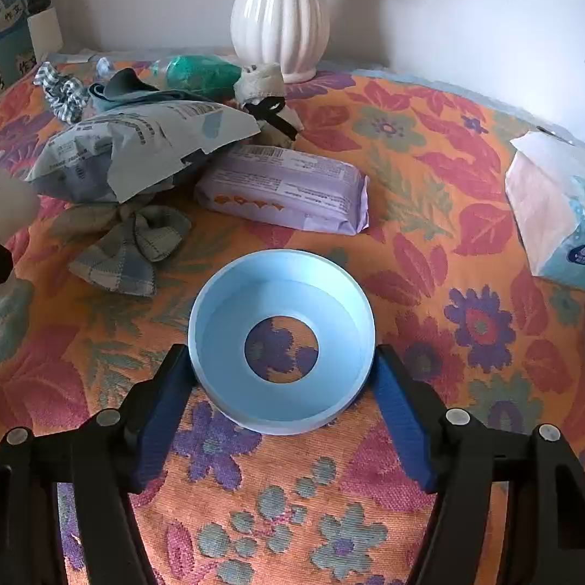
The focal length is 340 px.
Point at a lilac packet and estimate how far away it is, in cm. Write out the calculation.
Position in the image: (261, 183)
Edge pixels: (206, 171), (367, 205)
Span in pixels = √((367 - 206)² + (205 - 171)²) = 165 px
True span ≈ 8.1 cm
Distance = focal length × true span / span in pixels = 340 × 8.1 / 165 = 16.7 cm
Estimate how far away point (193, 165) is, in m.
0.142
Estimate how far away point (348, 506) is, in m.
0.089
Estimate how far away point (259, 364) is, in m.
0.121
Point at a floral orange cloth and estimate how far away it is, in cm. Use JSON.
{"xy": [240, 507], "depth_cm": 8.8}
